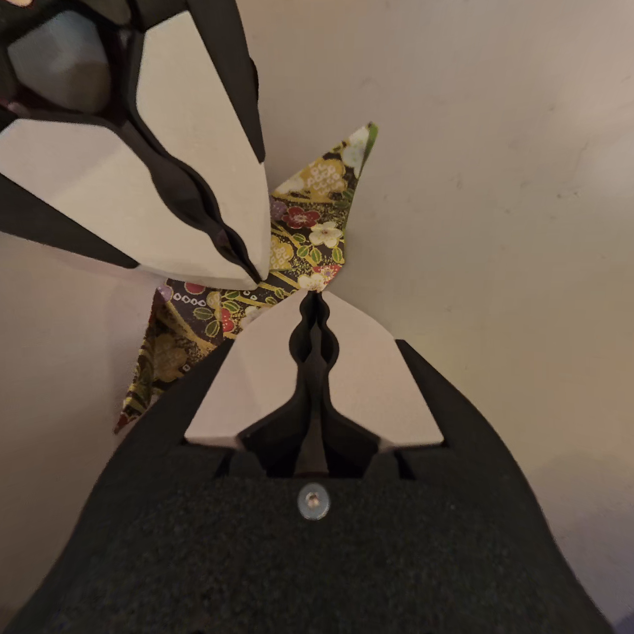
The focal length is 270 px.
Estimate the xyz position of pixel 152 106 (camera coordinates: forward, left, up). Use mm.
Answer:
(74, 46, 58)

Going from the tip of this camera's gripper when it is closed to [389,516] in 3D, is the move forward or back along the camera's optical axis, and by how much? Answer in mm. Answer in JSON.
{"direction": "back", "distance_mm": 95}

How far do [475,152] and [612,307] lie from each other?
0.123 m

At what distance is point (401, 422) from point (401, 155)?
0.505 feet

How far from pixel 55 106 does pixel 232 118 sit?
50mm

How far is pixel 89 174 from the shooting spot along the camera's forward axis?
0.240ft

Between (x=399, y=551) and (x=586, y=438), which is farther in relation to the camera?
(x=586, y=438)

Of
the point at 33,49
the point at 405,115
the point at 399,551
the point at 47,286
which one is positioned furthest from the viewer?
the point at 405,115

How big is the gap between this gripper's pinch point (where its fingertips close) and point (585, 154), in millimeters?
191

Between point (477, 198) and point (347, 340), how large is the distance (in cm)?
13.2

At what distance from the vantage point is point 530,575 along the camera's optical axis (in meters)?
0.041

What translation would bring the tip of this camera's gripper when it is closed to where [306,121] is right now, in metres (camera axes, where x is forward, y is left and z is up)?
(0.011, 0.005, 0.103)

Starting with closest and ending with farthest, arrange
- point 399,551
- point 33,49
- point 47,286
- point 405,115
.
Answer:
point 399,551 → point 33,49 → point 47,286 → point 405,115

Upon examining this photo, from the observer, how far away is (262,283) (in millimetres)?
143

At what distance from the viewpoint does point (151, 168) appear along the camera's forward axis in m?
0.144

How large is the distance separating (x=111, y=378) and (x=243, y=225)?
0.344 feet

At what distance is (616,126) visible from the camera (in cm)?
16.8

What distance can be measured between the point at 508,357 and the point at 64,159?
0.666 ft

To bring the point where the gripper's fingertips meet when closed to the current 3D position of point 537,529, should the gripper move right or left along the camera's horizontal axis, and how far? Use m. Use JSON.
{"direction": "right", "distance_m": 0.042}

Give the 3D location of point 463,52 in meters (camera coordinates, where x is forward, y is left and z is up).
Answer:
(0.164, -0.091, 0.163)

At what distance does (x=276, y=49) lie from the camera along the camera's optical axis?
0.156 meters

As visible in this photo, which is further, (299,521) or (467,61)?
(467,61)

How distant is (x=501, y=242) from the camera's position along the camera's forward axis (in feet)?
0.514

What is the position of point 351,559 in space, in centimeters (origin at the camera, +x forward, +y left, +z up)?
(4.2, -0.6, -3.9)

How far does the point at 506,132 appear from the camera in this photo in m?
0.162

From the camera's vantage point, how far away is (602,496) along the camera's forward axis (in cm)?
14.8

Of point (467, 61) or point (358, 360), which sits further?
point (467, 61)
